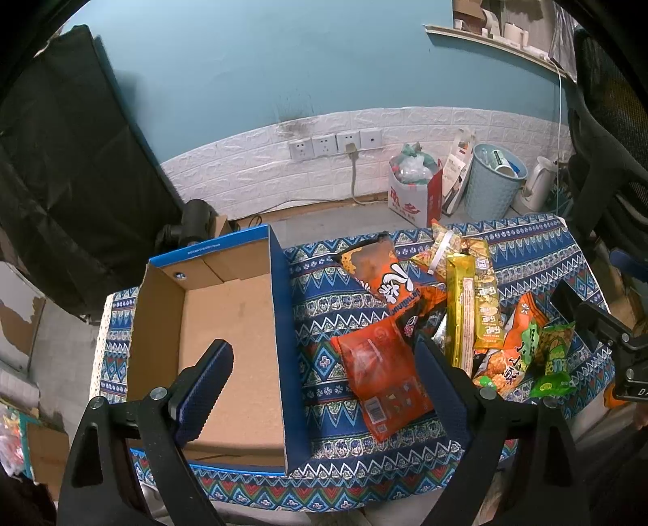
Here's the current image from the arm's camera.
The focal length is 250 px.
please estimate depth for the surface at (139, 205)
65.0 cm.
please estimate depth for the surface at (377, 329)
32.5 cm.
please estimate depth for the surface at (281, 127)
73.1 cm.
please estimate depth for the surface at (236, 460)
21.8 cm.
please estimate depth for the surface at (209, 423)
29.9 cm.
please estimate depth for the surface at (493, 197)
75.4 cm.
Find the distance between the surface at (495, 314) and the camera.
26.8 cm.
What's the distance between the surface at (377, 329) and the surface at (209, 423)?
29.1 cm.
